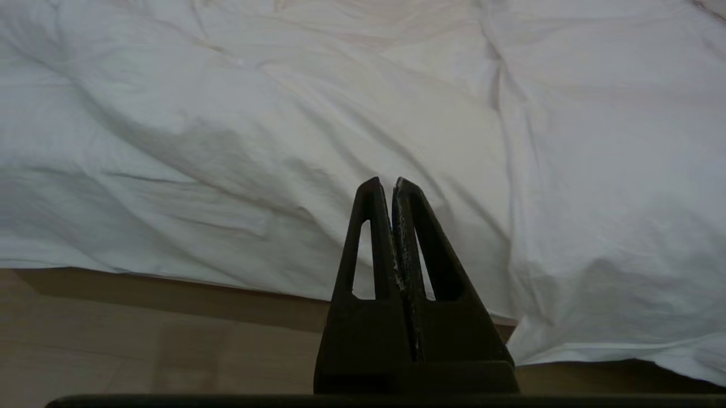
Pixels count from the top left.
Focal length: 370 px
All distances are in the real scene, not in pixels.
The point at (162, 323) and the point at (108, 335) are 12.7 cm apart.
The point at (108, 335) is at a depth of 90.9 cm.
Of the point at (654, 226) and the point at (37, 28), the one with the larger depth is the point at (37, 28).
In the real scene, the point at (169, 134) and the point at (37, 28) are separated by 40.0 cm, point to point.
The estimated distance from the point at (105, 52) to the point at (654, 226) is 74.7 cm.
